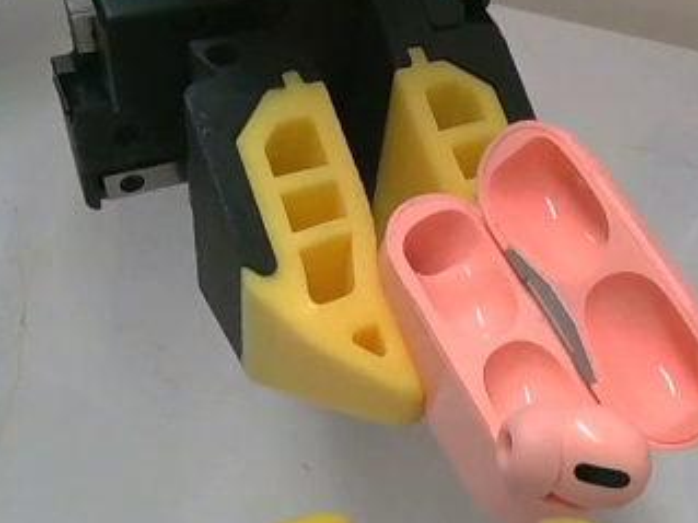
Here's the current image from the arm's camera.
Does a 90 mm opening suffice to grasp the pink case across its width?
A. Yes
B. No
A.
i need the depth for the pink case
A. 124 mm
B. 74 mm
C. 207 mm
A.
